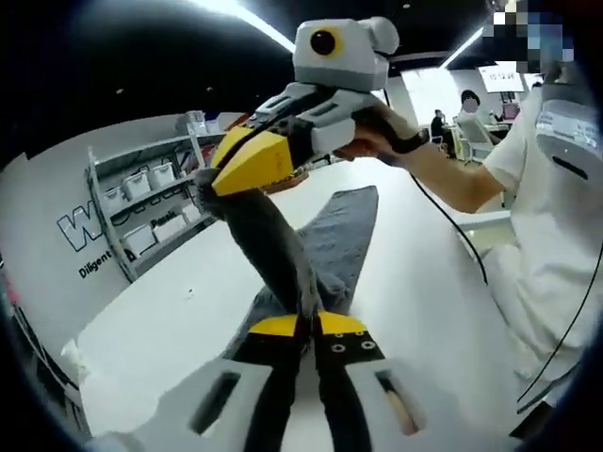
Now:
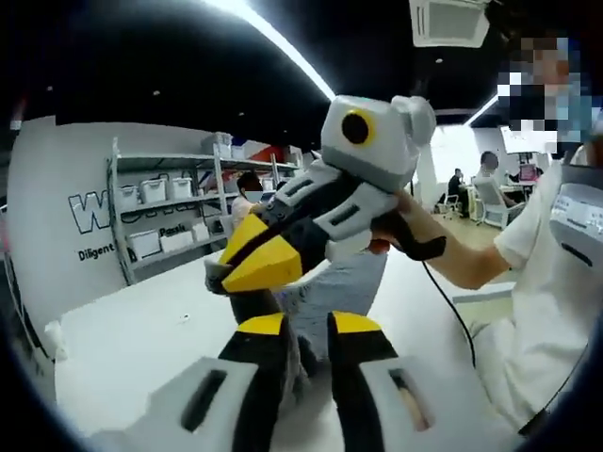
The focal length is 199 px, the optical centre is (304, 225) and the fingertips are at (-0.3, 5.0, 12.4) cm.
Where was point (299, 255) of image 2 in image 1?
[287, 140]
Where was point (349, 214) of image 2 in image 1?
[329, 108]
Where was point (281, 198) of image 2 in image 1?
[262, 111]
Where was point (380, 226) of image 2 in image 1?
[361, 123]
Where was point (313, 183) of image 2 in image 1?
[291, 97]
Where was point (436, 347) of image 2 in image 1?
[444, 265]
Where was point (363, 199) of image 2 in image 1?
[341, 99]
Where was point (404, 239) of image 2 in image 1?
[388, 135]
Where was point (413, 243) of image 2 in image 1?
[397, 139]
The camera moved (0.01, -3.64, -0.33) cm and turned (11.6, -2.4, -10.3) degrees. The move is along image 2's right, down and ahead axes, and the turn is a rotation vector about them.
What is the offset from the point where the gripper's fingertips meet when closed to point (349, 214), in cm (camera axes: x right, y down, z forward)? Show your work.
Same point in image 1: (329, 108)
Lens distortion: too large to triangulate
Estimated depth ≈ 13.6 cm
Right of the camera = (x − centre x) × depth / focal length = (349 − 304) × 13.6 / 199 = 3.1 cm
Down from the camera = (y − centre y) × depth / focal length = (214 − 225) × 13.6 / 199 = -0.8 cm
Offset = (right, down, depth) − fingertips = (3.1, -0.8, 13.6) − (-0.3, 5.0, 12.4) = (3.4, -5.8, 1.2) cm
Would closing now pinch that exact spot? no
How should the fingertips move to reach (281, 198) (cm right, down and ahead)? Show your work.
Same point in image 1: (262, 111)
Lens distortion: too large to triangulate
Estimated depth ≈ 15.0 cm
Right of the camera = (x − centre x) × depth / focal length = (281 − 304) × 15.0 / 199 = -1.7 cm
Down from the camera = (y − centre y) × depth / focal length = (198 − 225) × 15.0 / 199 = -2.0 cm
Offset = (right, down, depth) − fingertips = (-1.7, -2.0, 15.0) − (-0.3, 5.0, 12.4) = (-1.4, -7.0, 2.6) cm
Would closing now pinch that exact spot? no
